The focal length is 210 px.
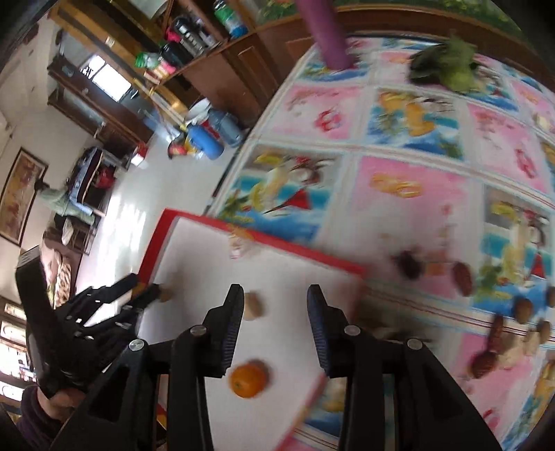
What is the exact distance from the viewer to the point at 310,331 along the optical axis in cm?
16.6

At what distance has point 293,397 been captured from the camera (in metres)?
0.146

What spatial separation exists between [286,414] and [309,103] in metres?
0.393

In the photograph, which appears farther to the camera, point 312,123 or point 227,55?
point 227,55

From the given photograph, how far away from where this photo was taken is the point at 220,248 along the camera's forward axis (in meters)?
0.237

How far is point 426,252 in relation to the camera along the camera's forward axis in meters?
0.155

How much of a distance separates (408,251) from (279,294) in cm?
12.4

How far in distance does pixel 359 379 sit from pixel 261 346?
0.469 feet

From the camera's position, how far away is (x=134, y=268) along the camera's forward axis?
165.2 centimetres

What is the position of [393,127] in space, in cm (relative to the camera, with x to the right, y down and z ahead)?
(14.5, -13.1, 20.9)

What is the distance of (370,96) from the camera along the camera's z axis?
24.1cm

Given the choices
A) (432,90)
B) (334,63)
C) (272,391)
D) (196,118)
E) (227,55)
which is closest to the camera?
(272,391)

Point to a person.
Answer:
(66,205)

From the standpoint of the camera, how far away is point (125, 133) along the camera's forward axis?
257.4cm

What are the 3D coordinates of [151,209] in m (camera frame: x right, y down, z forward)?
(-1.217, -0.247, 1.845)

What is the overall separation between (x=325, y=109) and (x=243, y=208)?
18.9 centimetres

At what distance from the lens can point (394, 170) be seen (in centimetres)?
19.3

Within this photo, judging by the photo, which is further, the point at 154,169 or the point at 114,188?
the point at 114,188
